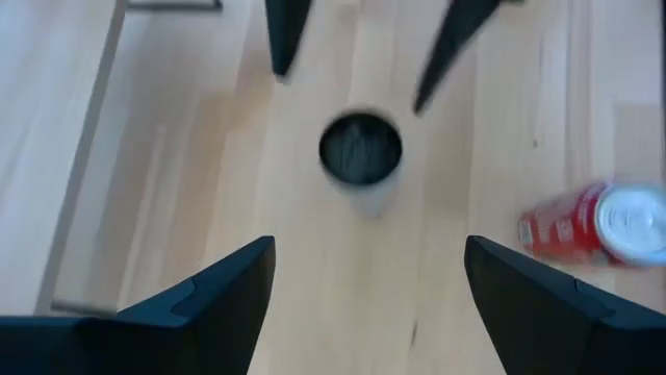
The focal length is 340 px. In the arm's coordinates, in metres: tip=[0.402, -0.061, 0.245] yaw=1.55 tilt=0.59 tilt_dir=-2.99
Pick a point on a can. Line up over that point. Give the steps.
Can: at (567, 224)
Spot straight below the gripper: (374, 264)
Error right in the picture ≈ 0.143 m
Error up in the picture ≈ 0.026 m
Picture right, in the arm's axes = (cos(yaw), sin(yaw)) = (cos(1.55), sin(1.55)) = (0.021, 1.000)
Picture up, in the arm's axes = (-sin(yaw), cos(yaw)) = (-1.000, 0.021)
Move = error right × picture right + error up × picture up = 0.143 × (0.021, 1.000) + 0.026 × (-1.000, 0.021) = (-0.023, 0.144) m
New position = tip + move = (0.402, -0.061) + (-0.023, 0.144) = (0.379, 0.083) m
Length of the move = √((-0.023)² + 0.144²) = 0.146 m
Lined up before the move (within 0.02 m)? 0.146 ≥ 0.02, so no
